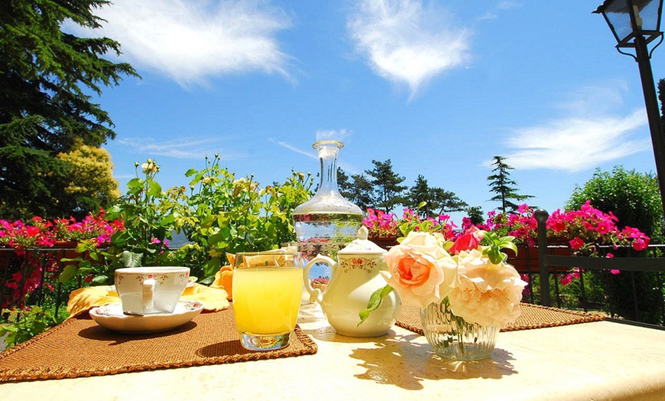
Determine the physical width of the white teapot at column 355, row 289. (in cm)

12.4

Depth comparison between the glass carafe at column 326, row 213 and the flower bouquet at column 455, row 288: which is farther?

glass carafe

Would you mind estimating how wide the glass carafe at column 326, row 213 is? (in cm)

12.9

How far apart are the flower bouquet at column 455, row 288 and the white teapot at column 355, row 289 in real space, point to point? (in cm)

16.7

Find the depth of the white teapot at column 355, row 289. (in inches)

23.3

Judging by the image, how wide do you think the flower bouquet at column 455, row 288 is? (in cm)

15.3

